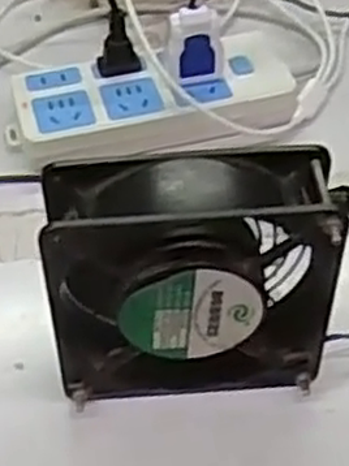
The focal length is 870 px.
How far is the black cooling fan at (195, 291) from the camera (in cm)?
38.3
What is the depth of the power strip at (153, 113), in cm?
53.8
